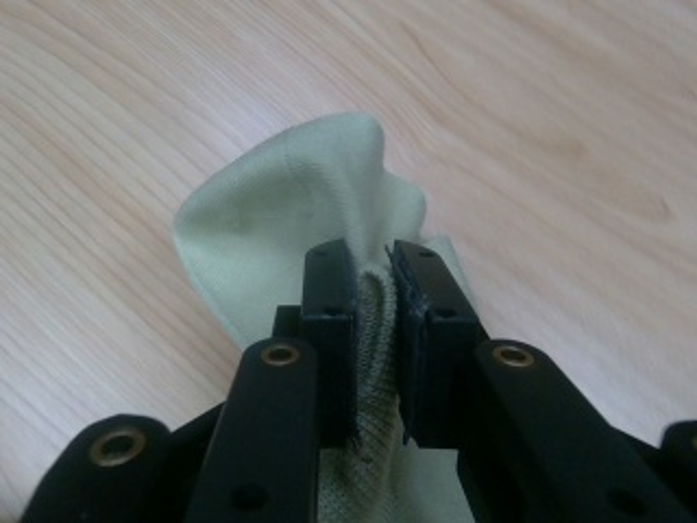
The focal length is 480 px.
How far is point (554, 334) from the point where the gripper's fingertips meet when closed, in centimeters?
10.1

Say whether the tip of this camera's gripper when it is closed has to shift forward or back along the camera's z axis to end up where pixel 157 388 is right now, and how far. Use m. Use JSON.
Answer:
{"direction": "forward", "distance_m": 0.043}

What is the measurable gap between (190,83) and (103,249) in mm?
81

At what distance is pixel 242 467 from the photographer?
2.00 inches

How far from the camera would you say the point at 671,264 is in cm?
19.5

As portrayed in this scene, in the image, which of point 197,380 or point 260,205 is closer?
point 260,205

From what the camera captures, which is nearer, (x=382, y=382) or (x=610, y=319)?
(x=382, y=382)

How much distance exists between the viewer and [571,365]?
6.90 inches

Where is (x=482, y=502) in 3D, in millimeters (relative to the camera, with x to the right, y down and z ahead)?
(19, 34, 68)

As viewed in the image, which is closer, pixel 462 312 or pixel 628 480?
pixel 628 480

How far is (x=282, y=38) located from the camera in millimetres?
212

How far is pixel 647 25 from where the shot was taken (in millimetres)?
239

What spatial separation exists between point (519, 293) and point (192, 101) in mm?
153

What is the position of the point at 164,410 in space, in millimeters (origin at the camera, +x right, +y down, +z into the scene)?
(-61, 49, 153)

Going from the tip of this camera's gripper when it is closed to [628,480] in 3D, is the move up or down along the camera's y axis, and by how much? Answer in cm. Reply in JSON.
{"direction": "down", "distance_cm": 1.6}

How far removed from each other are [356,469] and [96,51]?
0.205 meters

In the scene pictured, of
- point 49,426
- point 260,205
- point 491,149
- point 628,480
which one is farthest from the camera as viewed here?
point 491,149

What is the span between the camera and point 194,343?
162 millimetres

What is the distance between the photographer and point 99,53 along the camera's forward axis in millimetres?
199

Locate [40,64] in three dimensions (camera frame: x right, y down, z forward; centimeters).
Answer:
(-13.2, -8.4, 19.4)

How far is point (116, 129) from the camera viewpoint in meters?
0.187

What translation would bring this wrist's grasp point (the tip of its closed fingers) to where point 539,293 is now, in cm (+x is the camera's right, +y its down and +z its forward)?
(7.0, 0.6, 7.1)

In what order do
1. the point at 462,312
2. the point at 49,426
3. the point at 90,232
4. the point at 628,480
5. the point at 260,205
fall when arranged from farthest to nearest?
the point at 90,232 > the point at 49,426 > the point at 260,205 > the point at 462,312 > the point at 628,480

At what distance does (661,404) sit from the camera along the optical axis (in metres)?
0.175

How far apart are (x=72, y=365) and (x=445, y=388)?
134 mm

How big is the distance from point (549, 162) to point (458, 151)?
3.9cm

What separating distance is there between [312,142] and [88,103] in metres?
0.143
